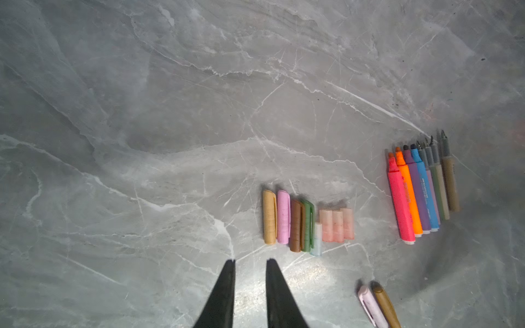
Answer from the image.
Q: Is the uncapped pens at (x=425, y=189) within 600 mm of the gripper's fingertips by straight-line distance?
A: yes
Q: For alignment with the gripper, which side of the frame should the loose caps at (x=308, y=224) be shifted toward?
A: left
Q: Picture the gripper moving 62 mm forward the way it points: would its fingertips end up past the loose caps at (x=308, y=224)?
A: no
